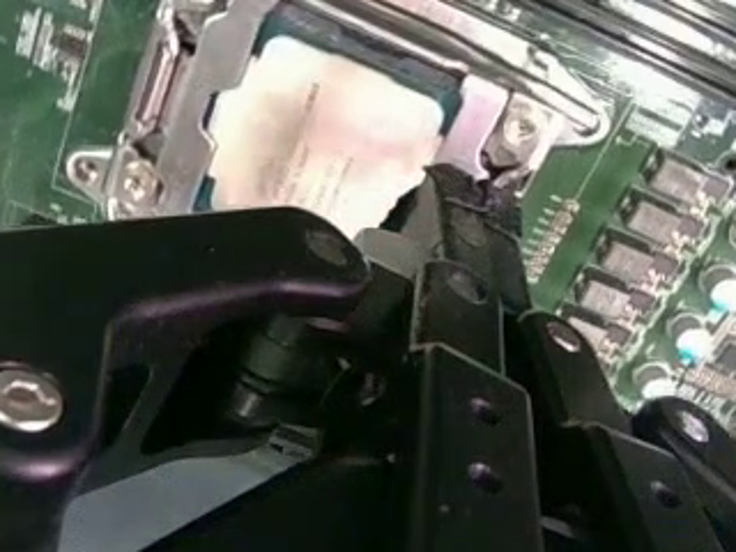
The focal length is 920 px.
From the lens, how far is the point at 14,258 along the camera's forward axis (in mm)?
83

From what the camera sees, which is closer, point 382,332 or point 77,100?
point 382,332

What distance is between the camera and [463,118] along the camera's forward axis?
0.183 meters

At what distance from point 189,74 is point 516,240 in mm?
78

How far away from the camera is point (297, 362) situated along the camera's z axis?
10.8 cm

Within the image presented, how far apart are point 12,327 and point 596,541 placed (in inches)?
2.30

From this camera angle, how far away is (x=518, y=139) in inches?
7.28

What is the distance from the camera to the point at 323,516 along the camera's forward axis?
7.9 cm

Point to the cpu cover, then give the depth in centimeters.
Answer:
(196, 74), 18.4 centimeters

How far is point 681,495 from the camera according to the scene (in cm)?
9.3

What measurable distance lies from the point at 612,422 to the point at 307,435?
37 mm

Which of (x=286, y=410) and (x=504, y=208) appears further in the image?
(x=504, y=208)

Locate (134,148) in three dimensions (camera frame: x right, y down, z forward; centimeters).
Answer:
(-4.9, -2.7, 19.6)

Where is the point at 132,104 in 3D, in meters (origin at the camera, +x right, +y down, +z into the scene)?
(-0.049, -0.036, 0.191)

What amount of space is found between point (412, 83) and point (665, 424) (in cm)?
9.3

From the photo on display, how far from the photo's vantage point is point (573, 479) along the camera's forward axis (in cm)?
10.0

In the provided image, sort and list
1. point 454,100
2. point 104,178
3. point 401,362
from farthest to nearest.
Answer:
point 104,178
point 454,100
point 401,362

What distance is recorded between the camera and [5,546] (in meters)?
0.070
